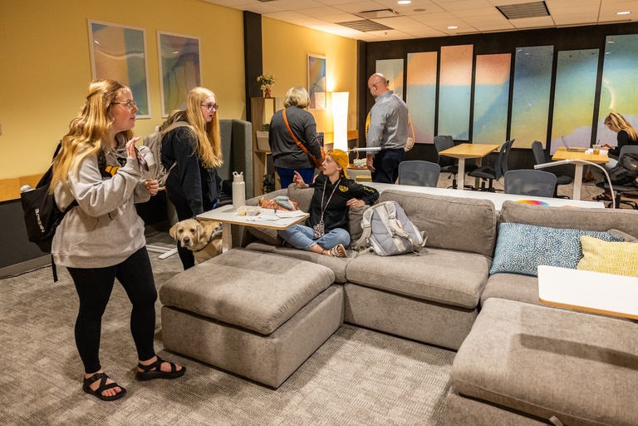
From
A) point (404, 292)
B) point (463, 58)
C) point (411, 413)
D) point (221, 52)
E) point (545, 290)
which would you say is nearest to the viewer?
point (545, 290)

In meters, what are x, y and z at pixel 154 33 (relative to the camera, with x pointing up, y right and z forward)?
(1.90, -1.74, 5.30)

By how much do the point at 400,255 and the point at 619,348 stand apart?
1.41 metres

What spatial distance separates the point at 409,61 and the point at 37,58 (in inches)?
275

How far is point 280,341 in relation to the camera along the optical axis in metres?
2.50

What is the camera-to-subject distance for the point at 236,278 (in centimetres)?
282

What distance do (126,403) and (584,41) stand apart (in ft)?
28.7

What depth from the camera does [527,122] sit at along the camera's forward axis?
8.87 m

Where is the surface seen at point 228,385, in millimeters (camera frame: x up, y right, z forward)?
(-899, -474, 2600)

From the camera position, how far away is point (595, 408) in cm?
178

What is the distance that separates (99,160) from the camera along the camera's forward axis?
7.11 feet

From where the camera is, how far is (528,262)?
2.92 m

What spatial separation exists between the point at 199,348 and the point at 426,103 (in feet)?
26.0

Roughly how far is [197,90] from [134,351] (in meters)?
1.64

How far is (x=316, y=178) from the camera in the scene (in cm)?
367

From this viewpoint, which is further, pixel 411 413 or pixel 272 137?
pixel 272 137

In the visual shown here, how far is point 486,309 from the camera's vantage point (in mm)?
2514

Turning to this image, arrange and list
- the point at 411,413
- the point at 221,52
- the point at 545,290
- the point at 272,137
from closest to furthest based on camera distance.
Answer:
the point at 545,290, the point at 411,413, the point at 272,137, the point at 221,52

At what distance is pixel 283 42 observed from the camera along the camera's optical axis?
7.36 meters

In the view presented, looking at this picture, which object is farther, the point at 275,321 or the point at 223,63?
the point at 223,63

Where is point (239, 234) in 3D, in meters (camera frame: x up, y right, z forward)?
(-0.15, -0.58, 3.62)

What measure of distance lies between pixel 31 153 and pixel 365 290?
323 cm
